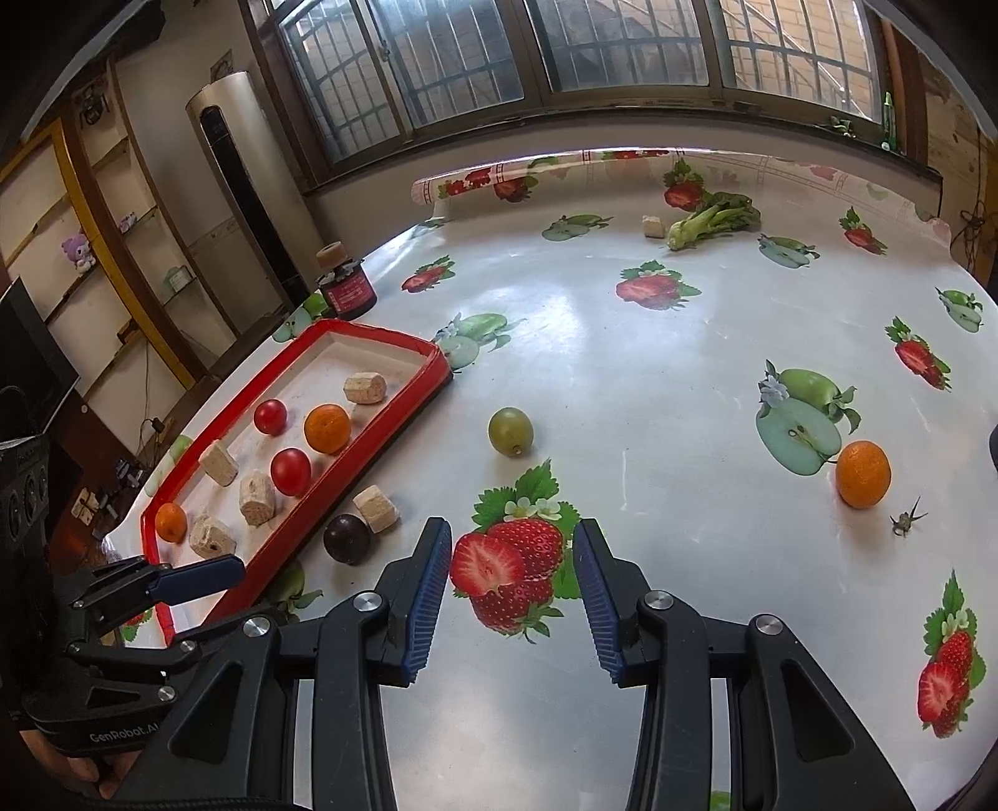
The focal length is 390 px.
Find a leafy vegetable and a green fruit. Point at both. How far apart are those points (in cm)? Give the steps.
Leafy vegetable: at (714, 218), depth ≈ 33.9 cm
Green fruit: at (511, 430), depth ≈ 21.2 cm
Offset across the image ≈ 33.0 cm
Depth offset = 33.9 - 21.2 = 12.7 cm
Distance = sqrt(offset across the image^2 + depth offset^2) = sqrt(33.0^2 + 12.7^2) = 35.4 cm
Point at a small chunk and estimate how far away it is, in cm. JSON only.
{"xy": [652, 226], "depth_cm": 36.4}
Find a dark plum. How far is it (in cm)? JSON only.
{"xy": [346, 539], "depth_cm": 19.1}
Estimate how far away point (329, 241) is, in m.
1.862
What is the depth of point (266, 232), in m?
1.424
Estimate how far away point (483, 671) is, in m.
0.148
